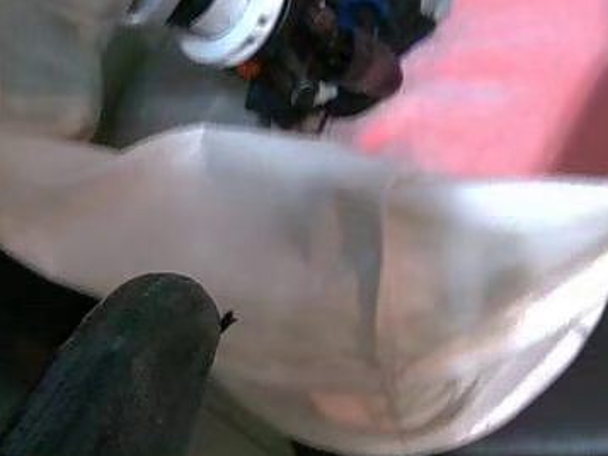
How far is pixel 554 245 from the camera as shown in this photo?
0.702 ft

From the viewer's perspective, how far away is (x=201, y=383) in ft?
0.33

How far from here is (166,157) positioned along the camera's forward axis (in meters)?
0.27

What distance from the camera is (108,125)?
40.5 cm

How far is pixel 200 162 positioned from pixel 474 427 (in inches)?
8.38

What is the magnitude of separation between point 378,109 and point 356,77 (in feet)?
0.15

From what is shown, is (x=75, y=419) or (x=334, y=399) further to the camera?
(x=334, y=399)

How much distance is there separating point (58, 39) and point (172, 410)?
0.34 m

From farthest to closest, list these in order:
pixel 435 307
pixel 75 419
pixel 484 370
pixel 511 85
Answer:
pixel 511 85, pixel 484 370, pixel 435 307, pixel 75 419

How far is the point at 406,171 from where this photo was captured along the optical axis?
22.6 cm

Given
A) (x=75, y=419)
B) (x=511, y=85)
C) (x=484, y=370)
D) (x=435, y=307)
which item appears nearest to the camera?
(x=75, y=419)

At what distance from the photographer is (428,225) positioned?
0.722 ft

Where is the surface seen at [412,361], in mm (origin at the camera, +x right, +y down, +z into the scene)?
(44, 55, 274)

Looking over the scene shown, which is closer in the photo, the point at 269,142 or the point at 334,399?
the point at 269,142

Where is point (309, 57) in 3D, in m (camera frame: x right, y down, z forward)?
(0.003, -0.076, 0.312)

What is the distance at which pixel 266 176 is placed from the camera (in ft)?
0.83

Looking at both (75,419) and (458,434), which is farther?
(458,434)

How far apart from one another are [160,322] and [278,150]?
0.560ft

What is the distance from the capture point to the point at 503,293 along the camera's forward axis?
0.23 metres

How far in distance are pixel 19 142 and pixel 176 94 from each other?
0.14 metres

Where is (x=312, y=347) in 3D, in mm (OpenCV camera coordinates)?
(3, 48, 272)

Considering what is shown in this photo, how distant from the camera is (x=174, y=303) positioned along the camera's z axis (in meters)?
0.09

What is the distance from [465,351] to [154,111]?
0.23 metres
